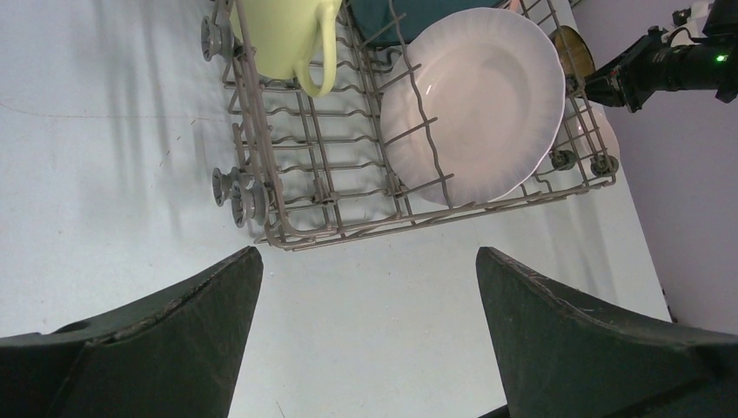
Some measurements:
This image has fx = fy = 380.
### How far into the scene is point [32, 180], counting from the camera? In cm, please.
25.0 centimetres

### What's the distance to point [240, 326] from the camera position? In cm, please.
12.5 centimetres

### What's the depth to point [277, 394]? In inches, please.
11.6 inches

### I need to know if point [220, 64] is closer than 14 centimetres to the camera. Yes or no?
no

